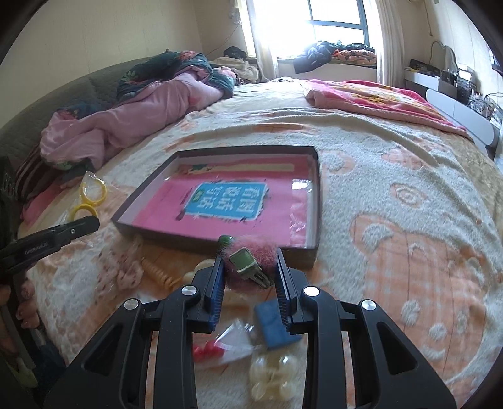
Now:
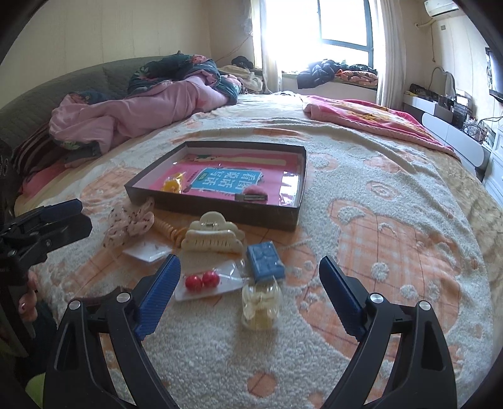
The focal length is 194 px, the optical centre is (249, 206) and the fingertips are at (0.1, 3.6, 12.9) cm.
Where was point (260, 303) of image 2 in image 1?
[271, 382]
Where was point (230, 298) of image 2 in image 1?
[239, 365]
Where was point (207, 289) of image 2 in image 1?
[212, 360]
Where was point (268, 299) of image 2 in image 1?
[280, 376]
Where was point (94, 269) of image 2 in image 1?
[93, 322]
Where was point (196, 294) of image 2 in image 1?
[200, 365]
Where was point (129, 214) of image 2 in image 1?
[118, 258]
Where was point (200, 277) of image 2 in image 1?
[202, 347]
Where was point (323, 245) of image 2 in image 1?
[347, 286]
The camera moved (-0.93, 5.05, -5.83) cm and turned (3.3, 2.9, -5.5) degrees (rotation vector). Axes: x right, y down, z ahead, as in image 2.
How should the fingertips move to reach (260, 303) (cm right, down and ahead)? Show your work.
Match in image 1: (271, 382)
Lens distortion: too large to triangulate
Depth by eye ~ 14.7 cm
Right of the camera ~ 0.9 cm
Down from the camera ~ 8.1 cm
From the fingertips = (right, down, depth) - fingertips = (0.9, 8.1, 14.7) - (0.1, 3.6, 12.9) = (0.8, 4.5, 1.8) cm
Between the fingers? no
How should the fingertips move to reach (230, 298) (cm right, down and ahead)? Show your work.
Match in image 1: (239, 365)
Lens distortion: too large to triangulate
Depth by eye ~ 17.3 cm
Right of the camera ~ -1.8 cm
Down from the camera ~ 9.0 cm
From the fingertips = (right, down, depth) - fingertips = (-1.8, 9.0, 17.3) - (0.1, 3.6, 12.9) = (-1.9, 5.4, 4.4) cm
Between the fingers? no
